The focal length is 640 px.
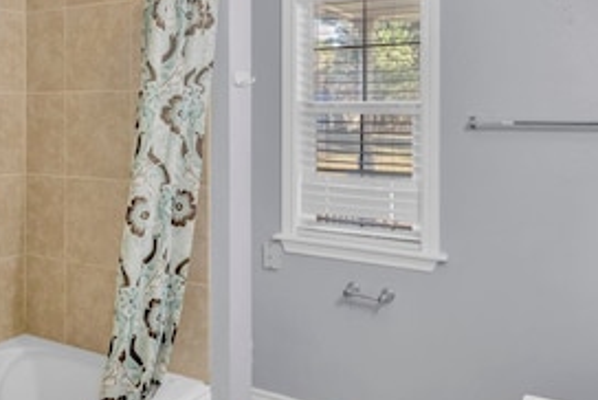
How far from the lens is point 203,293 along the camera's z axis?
2.12 m

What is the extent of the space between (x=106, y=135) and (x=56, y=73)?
34 centimetres

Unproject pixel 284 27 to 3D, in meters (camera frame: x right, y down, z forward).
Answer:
(-0.07, -0.77, 2.80)

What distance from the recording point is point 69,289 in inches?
93.0

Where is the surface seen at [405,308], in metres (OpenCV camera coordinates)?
(0.40, 0.41, 2.79)

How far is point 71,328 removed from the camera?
238 cm

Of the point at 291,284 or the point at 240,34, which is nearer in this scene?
the point at 240,34

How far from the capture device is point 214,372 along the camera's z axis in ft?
7.10

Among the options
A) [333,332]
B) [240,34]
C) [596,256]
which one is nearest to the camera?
[240,34]

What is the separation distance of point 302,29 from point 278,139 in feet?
1.66

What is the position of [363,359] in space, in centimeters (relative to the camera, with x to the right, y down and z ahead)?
(24, 64, 290)

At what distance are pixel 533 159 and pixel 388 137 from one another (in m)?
0.54

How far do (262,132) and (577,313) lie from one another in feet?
4.45

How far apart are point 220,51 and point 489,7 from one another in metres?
1.10

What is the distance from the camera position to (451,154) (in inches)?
103

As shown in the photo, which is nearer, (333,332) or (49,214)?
(49,214)

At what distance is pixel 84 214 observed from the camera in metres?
2.30

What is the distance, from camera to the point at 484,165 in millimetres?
2581

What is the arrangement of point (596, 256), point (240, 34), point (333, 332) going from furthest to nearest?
point (333, 332) → point (596, 256) → point (240, 34)

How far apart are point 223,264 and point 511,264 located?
1.13 meters

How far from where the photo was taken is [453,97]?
2583 mm

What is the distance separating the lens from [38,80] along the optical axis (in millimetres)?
2311

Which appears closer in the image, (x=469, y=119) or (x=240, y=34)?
(x=240, y=34)
